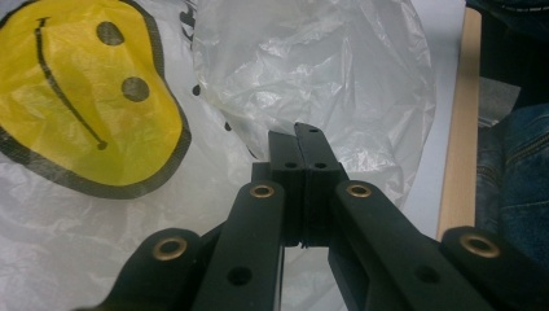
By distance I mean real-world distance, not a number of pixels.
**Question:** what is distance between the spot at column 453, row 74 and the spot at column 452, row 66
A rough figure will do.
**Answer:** Roughly 2 cm.

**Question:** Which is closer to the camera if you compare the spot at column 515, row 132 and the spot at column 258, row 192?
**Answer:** The spot at column 258, row 192.

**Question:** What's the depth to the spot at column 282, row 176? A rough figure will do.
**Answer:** Roughly 9 cm.

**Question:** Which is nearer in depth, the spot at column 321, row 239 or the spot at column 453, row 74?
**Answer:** The spot at column 321, row 239.

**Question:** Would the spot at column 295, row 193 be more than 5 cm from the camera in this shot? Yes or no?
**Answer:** Yes.

